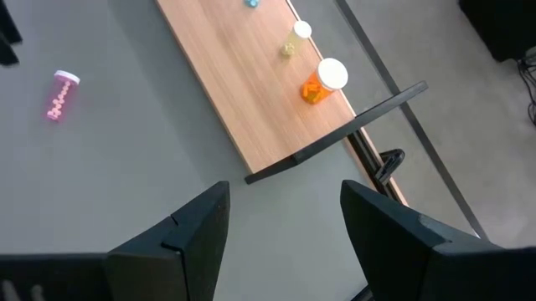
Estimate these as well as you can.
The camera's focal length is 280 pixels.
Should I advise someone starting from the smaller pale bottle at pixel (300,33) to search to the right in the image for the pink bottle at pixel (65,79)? no
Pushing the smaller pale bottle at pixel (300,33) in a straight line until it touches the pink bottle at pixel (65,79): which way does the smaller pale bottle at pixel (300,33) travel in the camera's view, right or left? left
